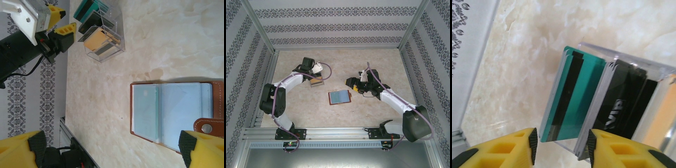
[request] The card holder at [168, 112]: how far in front of the fingers, along the direction the hand points?
1. 6.1 centimetres
2. 9.9 centimetres
3. 3.7 centimetres
4. 16.2 centimetres
[reply] 2.
[request] Work out how far left or right the card holder at [168, 112] is from the claw.
1. right: 8.4 centimetres
2. left: 8.4 centimetres
[reply] 1.
